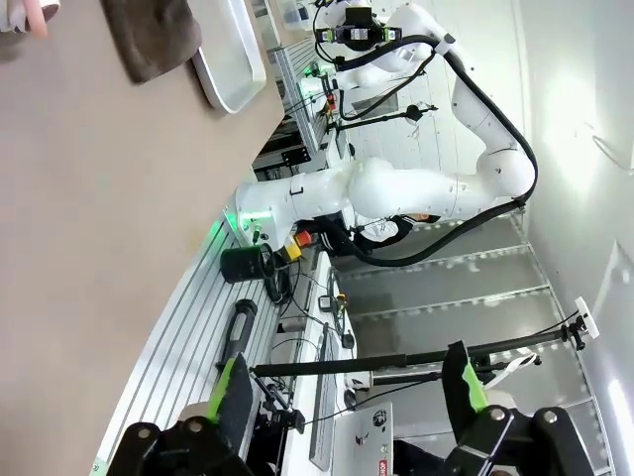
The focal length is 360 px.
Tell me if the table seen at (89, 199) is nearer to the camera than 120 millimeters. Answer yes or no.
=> No
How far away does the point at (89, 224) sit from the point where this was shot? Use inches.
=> Depth: 11 inches.
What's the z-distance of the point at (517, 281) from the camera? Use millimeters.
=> Close to 3203 millimeters.
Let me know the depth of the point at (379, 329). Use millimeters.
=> 3182 millimeters from the camera.
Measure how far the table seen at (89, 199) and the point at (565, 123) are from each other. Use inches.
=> ~126 inches
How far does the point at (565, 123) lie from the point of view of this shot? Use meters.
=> About 2.36 meters.
